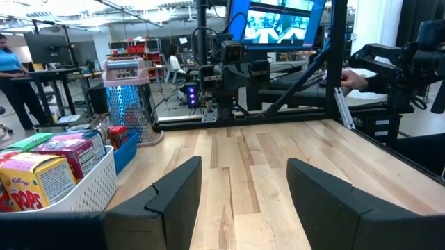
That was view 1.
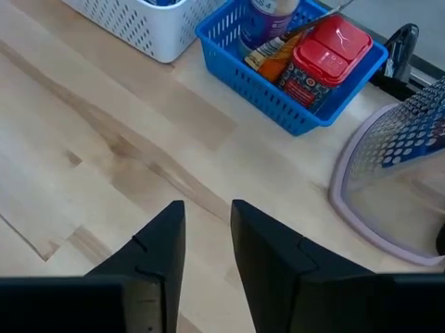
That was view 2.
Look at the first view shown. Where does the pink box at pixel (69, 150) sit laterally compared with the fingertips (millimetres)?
Estimate: 229 mm to the left.
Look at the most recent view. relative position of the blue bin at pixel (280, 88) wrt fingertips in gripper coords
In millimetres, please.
Head 78 mm to the right, 24 mm up and 193 mm forward.
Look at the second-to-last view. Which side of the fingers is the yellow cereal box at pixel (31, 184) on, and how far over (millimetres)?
Something like 248 mm to the left.
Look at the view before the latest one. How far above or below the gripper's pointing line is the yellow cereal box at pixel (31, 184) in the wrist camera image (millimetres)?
Offset is 105 mm down.
